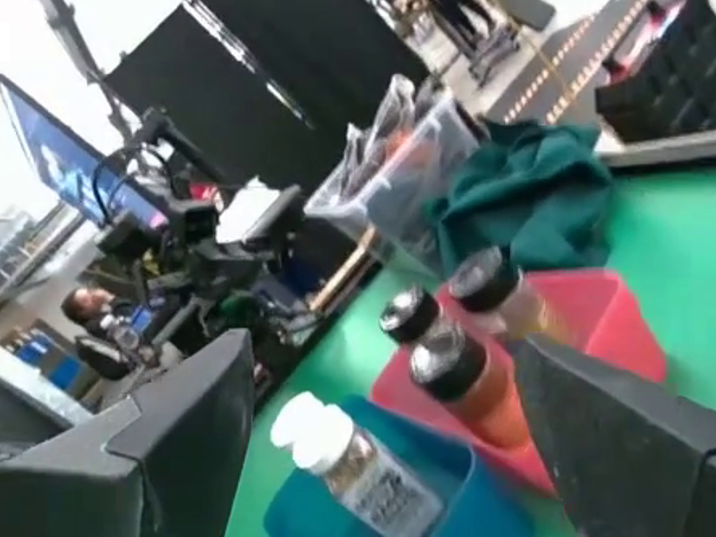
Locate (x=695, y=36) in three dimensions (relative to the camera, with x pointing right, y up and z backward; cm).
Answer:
(133.6, 92.2, -209.3)

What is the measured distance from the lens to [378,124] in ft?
2.317

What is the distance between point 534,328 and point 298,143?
256.8cm

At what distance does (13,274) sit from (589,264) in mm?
4513

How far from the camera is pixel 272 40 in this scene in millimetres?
2536

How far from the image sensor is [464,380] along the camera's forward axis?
30.6cm

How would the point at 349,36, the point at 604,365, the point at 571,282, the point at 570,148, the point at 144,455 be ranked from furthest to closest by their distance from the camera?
1. the point at 349,36
2. the point at 570,148
3. the point at 571,282
4. the point at 604,365
5. the point at 144,455

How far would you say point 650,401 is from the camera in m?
0.074

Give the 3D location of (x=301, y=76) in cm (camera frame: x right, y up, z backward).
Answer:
(-28.7, 97.2, -261.0)

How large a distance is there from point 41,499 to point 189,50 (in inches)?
115.89

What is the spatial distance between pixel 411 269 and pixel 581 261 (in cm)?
28.5

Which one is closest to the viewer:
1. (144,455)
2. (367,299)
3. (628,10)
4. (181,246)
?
(144,455)

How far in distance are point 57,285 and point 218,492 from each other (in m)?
4.567

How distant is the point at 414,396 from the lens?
45.0cm

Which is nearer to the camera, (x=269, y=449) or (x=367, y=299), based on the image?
(x=269, y=449)

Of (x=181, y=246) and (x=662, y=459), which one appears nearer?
(x=662, y=459)

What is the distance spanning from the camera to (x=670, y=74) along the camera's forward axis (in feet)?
6.770

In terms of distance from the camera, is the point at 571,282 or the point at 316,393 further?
the point at 316,393

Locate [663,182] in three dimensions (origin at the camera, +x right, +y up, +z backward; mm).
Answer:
(258, 73, -448)

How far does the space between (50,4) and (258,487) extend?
2.763 m

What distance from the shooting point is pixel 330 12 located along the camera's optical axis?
2538mm

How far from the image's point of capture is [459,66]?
4.865 meters

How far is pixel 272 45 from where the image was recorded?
8.353 feet
